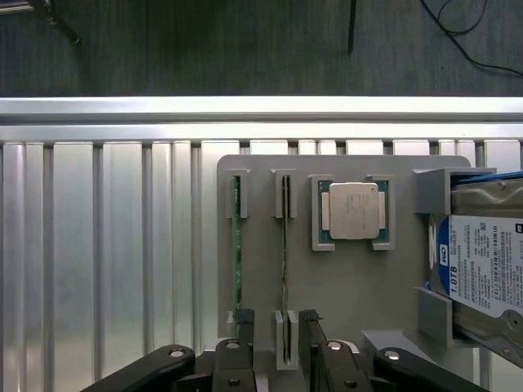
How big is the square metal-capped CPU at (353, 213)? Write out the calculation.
Physical span ~ 4.3 cm
Edges: (353, 182), (354, 238)
Apparent span = sqrt((354 - 353)**2 + (238 - 182)**2) = 56 px
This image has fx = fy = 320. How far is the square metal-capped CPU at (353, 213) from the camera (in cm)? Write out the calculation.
Distance from the camera = focal length * physical span / apparent span = 320 * 4.3 / 56 = 24.6 cm
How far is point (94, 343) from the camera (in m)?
0.251
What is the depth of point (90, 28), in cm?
109.4
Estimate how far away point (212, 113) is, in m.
0.265
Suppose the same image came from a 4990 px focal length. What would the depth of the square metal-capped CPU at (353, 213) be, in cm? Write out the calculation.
Distance from the camera = focal length * physical span / apparent span = 4990 * 4.3 / 56 = 383.2 cm
